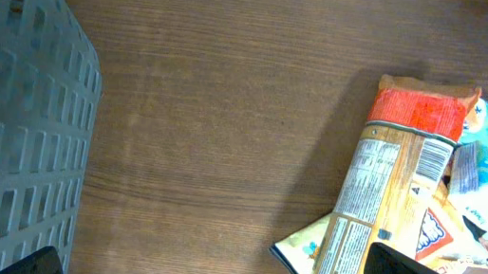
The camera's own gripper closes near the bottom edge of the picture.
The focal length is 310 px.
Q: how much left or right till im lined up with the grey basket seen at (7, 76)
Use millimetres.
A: 111 mm to the left
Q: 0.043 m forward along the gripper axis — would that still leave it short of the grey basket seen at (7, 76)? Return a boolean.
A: true
